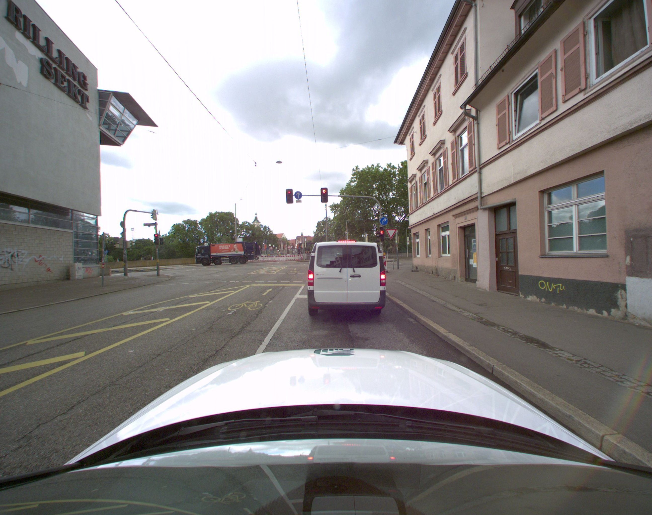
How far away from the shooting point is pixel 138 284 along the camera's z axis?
14.3 m

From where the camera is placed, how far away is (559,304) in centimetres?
630

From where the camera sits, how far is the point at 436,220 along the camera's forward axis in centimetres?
1398

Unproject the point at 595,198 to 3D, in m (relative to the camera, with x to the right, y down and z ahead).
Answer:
(5.99, -1.29, 5.52)

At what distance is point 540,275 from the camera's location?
686cm

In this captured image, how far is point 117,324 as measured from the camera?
560cm

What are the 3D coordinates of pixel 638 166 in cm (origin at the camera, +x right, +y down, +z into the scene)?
(585, -167, 464)

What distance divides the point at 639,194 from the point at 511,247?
3898 millimetres

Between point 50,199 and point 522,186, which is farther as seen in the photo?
point 50,199

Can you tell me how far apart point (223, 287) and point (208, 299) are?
280 cm

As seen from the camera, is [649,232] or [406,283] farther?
[406,283]

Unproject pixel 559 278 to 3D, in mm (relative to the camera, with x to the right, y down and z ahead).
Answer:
(5876, 567, 6255)

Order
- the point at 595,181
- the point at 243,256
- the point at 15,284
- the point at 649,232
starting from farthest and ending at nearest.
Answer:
1. the point at 243,256
2. the point at 15,284
3. the point at 595,181
4. the point at 649,232

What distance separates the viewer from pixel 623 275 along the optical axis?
16.1 feet

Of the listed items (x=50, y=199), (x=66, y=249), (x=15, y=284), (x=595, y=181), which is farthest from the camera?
(x=66, y=249)

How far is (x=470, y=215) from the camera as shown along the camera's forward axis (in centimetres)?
1020

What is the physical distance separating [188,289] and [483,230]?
1266 cm

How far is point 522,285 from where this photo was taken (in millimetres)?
7460

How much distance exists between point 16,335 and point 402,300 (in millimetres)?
8966

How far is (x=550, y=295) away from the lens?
21.5 feet

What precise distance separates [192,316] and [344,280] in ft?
13.0

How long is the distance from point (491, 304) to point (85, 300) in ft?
47.1

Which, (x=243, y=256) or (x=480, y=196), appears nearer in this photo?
(x=480, y=196)
